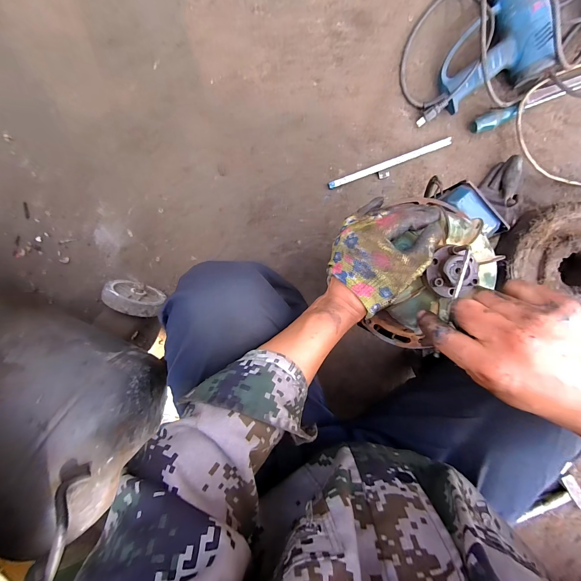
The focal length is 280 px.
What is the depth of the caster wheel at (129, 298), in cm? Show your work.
Edge pixels: (101, 290), (163, 306)
True size ~ 13.3 cm
Size in the image = sqrt((163 - 101)**2 + (306 - 290)**2) = 64 px
Depth = focal length * true size / size in the image = 280 * 13.3 / 64 = 58.2 cm
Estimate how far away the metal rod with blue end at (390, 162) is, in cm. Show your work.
Edge pixels: (328, 188), (452, 141)
True size ~ 27.1 cm
Size in the image = sqrt((452 - 328)**2 + (188 - 141)**2) = 133 px
Depth = focal length * true size / size in the image = 280 * 27.1 / 133 = 57.1 cm
